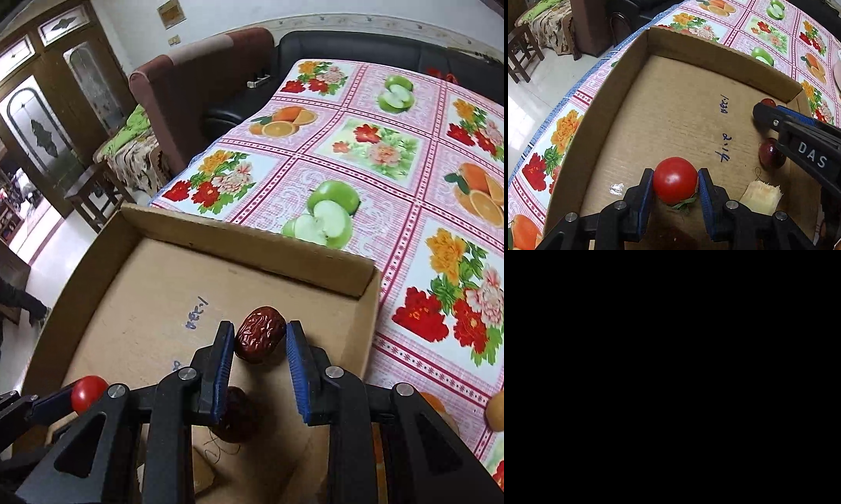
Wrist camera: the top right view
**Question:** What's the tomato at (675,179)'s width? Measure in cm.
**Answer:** 3.0 cm.

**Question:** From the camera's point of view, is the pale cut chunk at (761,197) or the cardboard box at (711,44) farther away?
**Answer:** The cardboard box.

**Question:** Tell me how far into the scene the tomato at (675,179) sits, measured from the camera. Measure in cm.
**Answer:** 10.3 cm.

